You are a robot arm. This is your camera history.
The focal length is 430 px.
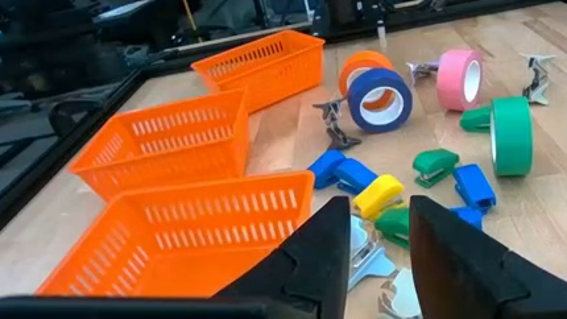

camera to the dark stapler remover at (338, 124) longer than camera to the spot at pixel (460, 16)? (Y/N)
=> N
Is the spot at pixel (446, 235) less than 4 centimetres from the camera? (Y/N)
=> N
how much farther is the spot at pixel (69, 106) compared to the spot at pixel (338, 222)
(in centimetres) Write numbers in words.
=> fifty-nine centimetres
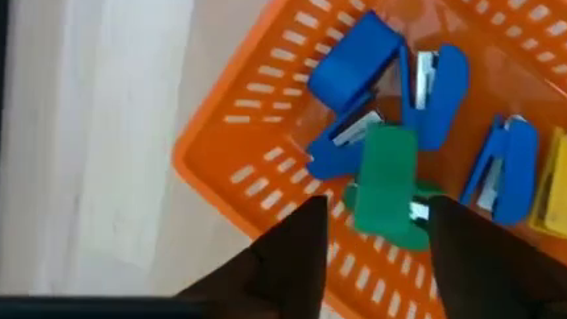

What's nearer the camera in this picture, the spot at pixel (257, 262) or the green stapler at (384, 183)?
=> the spot at pixel (257, 262)
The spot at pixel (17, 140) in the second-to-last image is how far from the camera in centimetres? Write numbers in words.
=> three hundred sixteen centimetres
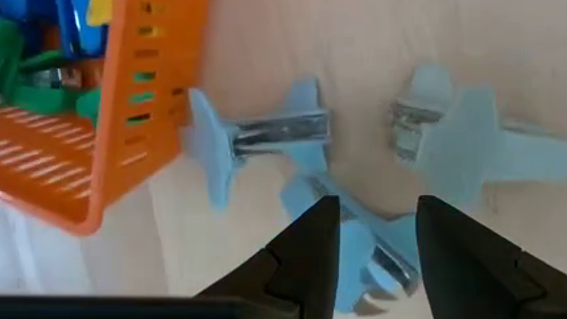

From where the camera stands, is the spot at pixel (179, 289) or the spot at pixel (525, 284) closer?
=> the spot at pixel (525, 284)
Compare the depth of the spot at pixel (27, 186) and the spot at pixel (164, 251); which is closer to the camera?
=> the spot at pixel (27, 186)
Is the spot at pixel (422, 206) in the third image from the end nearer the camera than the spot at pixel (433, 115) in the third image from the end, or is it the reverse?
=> the spot at pixel (422, 206) in the third image from the end
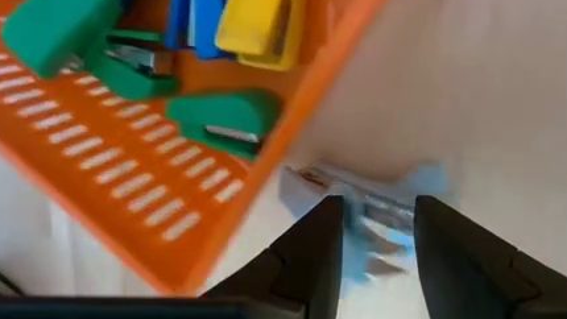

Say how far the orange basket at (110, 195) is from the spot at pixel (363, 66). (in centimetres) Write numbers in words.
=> nine centimetres
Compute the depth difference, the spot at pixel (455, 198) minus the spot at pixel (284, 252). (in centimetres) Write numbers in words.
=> seven centimetres
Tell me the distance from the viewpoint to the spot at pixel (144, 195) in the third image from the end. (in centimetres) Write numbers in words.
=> twenty-three centimetres
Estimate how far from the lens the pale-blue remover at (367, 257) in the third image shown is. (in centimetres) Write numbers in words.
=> fifteen centimetres
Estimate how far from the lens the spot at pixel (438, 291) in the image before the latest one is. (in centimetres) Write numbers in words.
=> nine centimetres
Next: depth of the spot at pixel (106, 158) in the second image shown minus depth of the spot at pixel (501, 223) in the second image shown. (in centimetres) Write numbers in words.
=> eight centimetres
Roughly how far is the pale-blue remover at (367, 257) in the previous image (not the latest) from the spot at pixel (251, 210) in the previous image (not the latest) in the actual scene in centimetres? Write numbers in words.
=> six centimetres
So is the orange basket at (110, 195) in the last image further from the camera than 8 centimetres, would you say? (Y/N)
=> Y
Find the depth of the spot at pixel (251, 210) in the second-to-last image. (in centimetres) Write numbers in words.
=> eighteen centimetres
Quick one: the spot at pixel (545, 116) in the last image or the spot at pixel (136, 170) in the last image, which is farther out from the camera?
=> the spot at pixel (136, 170) in the last image
